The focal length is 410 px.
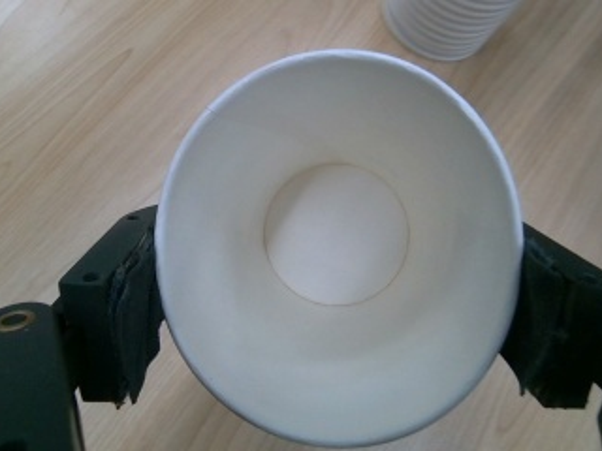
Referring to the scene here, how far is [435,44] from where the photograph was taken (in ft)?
0.825

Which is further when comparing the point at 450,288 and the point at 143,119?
the point at 143,119

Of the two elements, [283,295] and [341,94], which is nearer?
[341,94]

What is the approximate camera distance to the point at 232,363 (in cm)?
8.6

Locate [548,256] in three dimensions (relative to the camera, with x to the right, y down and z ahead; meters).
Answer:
(0.047, 0.006, 0.081)

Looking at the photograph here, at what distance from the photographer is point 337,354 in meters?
0.098

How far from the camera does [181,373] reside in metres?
0.188

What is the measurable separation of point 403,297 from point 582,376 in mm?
43

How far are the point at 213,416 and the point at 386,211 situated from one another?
0.128 m

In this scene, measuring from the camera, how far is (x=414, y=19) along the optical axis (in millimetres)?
246

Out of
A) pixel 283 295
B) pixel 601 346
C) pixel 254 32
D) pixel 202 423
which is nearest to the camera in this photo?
pixel 601 346

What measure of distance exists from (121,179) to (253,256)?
0.124m

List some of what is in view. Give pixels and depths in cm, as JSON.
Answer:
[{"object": "cup", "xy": [339, 237], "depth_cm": 13.1}]

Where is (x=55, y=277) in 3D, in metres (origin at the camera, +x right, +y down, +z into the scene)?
(-0.120, 0.025, 0.190)

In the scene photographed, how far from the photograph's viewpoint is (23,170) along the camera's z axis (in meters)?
0.201

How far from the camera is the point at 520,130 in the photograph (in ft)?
0.862

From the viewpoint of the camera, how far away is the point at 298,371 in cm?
9.2

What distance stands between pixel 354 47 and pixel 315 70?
0.197 meters
